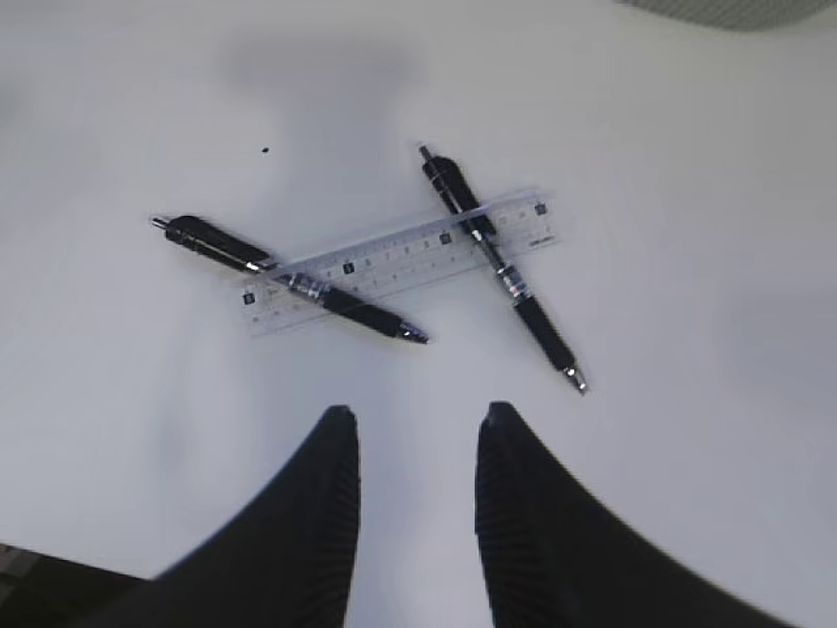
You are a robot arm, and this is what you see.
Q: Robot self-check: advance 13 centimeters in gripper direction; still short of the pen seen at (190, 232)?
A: yes
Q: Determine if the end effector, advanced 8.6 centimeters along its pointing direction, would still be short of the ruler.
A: yes
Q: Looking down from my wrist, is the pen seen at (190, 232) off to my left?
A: yes
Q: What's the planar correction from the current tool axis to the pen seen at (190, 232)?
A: left: 10.6 centimeters; down: 3.2 centimeters
